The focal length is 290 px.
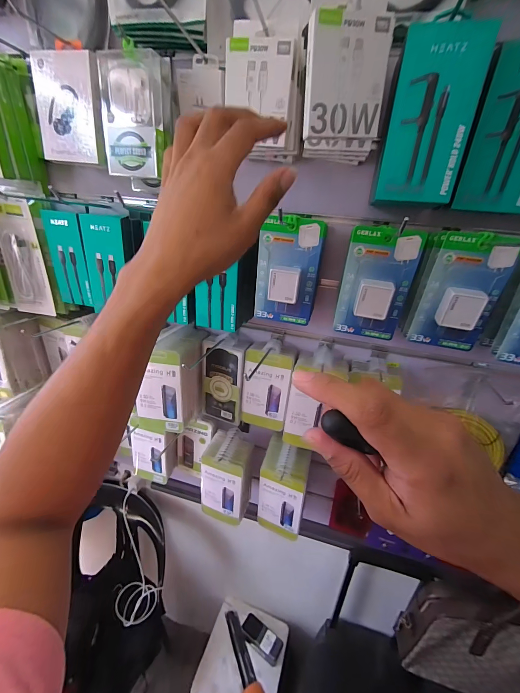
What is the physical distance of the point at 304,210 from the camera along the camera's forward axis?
1.588 feet

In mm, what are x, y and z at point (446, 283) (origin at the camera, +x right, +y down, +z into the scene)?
(233, -78, 368)

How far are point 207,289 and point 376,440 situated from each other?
0.364 m

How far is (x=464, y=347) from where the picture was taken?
40.1 centimetres

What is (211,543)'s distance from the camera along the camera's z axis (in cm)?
96.6

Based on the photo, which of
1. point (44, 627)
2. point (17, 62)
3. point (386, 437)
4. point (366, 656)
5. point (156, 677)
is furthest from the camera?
point (156, 677)

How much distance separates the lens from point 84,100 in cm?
40.4

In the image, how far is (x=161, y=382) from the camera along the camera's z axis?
0.521 meters

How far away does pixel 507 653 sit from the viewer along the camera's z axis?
1.846 feet

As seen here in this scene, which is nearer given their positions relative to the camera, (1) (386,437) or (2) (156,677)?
(1) (386,437)

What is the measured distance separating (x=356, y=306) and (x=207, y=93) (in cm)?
36.0

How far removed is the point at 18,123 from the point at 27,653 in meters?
0.683

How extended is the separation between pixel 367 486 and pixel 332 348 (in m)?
0.393

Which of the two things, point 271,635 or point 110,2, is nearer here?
point 110,2

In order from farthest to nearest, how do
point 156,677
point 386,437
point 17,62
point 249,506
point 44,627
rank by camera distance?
1. point 156,677
2. point 249,506
3. point 17,62
4. point 44,627
5. point 386,437

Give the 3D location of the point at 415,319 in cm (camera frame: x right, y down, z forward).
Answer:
(21.2, -3.7, 40.1)

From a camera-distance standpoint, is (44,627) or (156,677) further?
(156,677)

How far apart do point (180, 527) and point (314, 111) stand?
113.3 cm

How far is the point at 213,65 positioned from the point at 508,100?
14.31 inches

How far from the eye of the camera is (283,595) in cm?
96.1

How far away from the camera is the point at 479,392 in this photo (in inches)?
19.78

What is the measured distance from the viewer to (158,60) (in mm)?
376

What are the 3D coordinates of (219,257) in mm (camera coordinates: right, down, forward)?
(-32, -71, 234)
